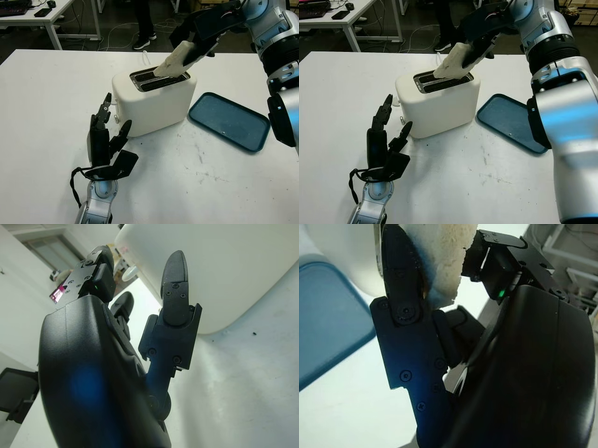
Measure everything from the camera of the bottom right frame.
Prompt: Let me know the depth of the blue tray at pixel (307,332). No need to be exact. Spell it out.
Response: Thirty-two centimetres

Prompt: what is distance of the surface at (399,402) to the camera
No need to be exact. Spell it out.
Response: Fifty-nine centimetres

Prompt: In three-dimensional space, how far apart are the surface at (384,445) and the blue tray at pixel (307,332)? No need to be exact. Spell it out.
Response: Fifty centimetres

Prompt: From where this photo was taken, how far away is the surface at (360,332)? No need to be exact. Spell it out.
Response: Thirty-eight centimetres

